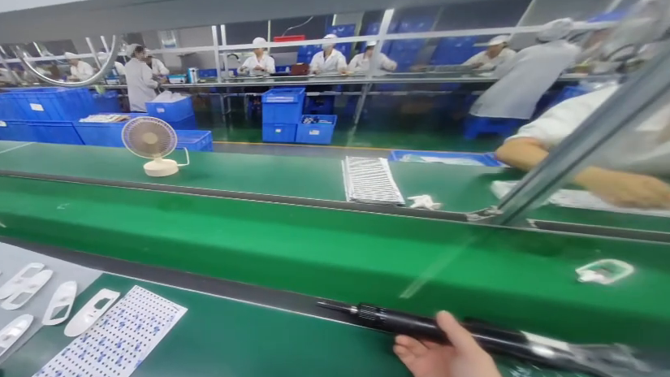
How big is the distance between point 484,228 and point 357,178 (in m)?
0.314

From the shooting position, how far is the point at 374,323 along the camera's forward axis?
33.8 centimetres

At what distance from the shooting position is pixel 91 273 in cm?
31.8

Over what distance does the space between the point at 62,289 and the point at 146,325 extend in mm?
192

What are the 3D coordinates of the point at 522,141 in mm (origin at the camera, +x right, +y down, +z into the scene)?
(496, -164, 1011)

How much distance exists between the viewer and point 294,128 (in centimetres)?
316.5

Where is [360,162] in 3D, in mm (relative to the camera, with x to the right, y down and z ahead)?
(66, -104, 912)

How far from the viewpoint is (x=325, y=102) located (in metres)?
4.657

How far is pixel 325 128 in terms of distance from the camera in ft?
11.540

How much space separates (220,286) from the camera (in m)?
0.365

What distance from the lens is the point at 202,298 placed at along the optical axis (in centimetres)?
33.3

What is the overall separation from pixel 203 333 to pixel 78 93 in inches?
118.36

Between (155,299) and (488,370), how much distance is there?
0.419 meters

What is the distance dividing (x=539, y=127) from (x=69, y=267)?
1.294 m

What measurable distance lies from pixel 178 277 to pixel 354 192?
1.689 feet

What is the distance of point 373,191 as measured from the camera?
0.747 m

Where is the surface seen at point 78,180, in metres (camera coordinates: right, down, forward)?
(-0.736, -0.049, 0.547)

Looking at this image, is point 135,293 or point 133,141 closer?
point 135,293

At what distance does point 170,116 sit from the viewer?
2.975 meters
